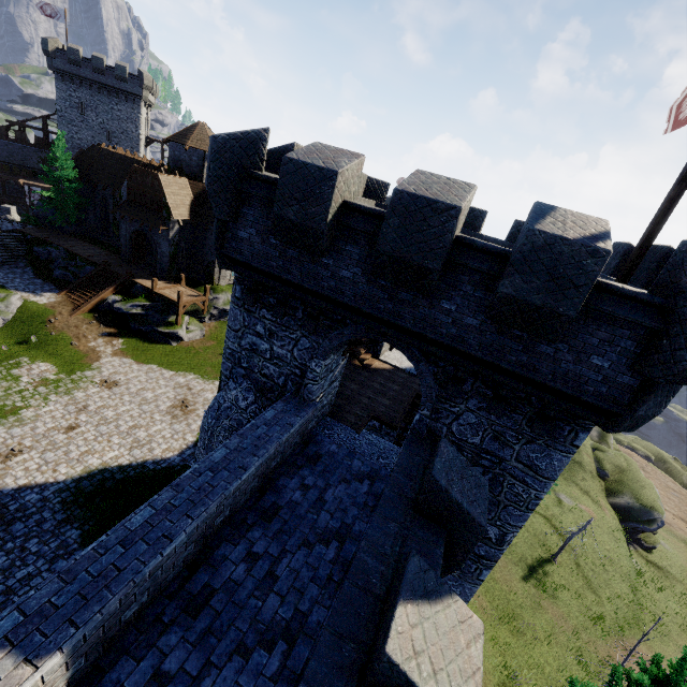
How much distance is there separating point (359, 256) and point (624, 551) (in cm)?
3723

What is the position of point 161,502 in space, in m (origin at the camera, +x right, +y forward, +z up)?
(-3.22, 6.09, -2.82)

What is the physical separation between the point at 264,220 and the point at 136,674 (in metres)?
8.55

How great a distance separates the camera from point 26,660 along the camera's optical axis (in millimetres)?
3967

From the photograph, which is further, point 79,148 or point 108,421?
point 79,148

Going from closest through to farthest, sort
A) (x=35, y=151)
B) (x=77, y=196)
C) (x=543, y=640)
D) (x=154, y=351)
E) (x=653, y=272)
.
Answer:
(x=653, y=272), (x=543, y=640), (x=154, y=351), (x=77, y=196), (x=35, y=151)

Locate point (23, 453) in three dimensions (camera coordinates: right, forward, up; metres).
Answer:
(-16.41, 17.59, -5.64)

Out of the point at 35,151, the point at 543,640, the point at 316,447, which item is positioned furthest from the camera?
the point at 35,151

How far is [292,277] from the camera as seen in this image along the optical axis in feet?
28.1

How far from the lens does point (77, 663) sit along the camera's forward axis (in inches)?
175

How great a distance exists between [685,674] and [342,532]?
22.5ft

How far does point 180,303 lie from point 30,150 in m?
42.4

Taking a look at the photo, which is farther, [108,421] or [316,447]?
[108,421]

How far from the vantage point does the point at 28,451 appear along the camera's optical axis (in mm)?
17781

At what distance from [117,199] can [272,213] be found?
122ft

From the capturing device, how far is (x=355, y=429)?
1186 cm

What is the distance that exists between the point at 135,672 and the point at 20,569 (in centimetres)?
1389

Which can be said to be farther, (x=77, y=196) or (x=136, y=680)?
(x=77, y=196)

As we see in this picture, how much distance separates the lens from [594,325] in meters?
6.38

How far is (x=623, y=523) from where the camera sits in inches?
1320

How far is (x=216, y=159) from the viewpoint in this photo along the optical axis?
314 inches

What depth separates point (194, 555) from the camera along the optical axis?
638cm

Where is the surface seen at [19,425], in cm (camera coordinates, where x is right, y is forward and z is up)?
(-1789, 1898, -454)
